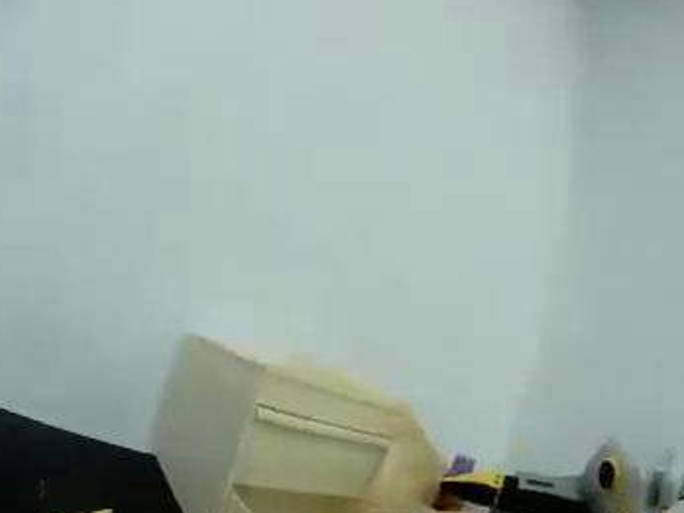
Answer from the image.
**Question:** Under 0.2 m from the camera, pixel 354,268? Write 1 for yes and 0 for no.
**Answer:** 0

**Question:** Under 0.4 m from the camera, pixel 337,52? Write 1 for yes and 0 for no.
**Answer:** 0

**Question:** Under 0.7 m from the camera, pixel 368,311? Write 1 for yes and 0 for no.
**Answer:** 1

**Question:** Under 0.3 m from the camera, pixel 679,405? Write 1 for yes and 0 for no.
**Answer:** 0

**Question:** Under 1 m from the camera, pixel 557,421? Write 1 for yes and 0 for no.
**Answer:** 1

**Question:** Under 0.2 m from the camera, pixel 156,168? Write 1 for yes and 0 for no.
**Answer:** 0

